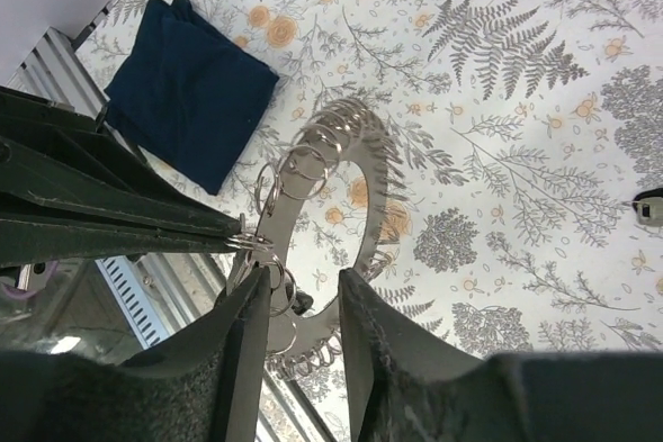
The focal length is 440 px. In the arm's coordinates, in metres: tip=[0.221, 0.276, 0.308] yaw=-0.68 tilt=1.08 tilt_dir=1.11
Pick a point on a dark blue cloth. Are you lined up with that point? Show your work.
Dark blue cloth: pixel (188, 93)
Going straight down, the gripper lands at: (422, 288)
Offset right in the picture ≈ -0.253 m
Offset up in the picture ≈ 0.225 m
Picture right, in the arm's axes = (cos(yaw), sin(yaw)) = (cos(-0.68), sin(-0.68)) = (0.778, -0.629)
Picture up, in the arm's axes = (-sin(yaw), cos(yaw)) = (0.629, 0.778)
Move = offset right * picture right + offset up * picture up = -0.253 * (0.778, -0.629) + 0.225 * (0.629, 0.778) = (-0.055, 0.334) m
Goal = tip + move = (0.221, 0.276) + (-0.055, 0.334) = (0.166, 0.610) m
Length of the move = sqrt((-0.055)^2 + 0.334^2) = 0.338 m
Lined up (within 0.02 m)? 0.338 >= 0.02, so no
